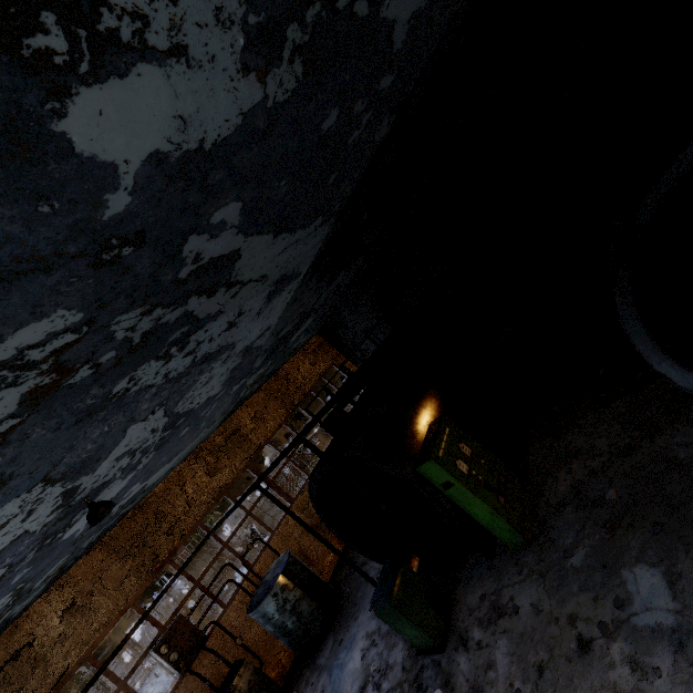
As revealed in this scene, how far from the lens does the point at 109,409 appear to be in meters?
4.93

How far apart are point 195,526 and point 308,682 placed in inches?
221

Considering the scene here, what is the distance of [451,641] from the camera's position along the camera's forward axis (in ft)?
21.2

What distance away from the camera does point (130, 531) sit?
35.8 ft

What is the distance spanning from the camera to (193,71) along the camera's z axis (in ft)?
7.98

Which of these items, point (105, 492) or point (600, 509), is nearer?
point (600, 509)

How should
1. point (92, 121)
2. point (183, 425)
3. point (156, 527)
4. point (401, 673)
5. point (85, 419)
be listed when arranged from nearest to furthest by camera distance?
1. point (92, 121)
2. point (85, 419)
3. point (401, 673)
4. point (183, 425)
5. point (156, 527)

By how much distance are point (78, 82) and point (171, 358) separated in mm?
4132

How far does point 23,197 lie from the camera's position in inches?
81.9

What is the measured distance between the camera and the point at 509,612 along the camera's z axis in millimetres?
5873

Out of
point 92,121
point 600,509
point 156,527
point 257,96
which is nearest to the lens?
point 92,121

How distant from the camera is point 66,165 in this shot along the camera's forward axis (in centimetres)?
216

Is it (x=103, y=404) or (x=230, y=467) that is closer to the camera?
(x=103, y=404)

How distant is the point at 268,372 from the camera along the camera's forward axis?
15.4m

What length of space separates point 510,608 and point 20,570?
8.77 meters

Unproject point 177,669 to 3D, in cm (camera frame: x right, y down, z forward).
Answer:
(-446, 852, 931)

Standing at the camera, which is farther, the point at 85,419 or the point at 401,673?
the point at 401,673

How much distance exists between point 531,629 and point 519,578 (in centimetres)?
88

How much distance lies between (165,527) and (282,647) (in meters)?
5.28

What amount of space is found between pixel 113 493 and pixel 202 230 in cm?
733

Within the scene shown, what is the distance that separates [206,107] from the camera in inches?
108

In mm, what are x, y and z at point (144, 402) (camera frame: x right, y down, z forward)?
(-3337, 926, 5851)

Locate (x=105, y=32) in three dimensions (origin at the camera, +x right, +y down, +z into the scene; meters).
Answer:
(-1.25, -1.63, 1.86)
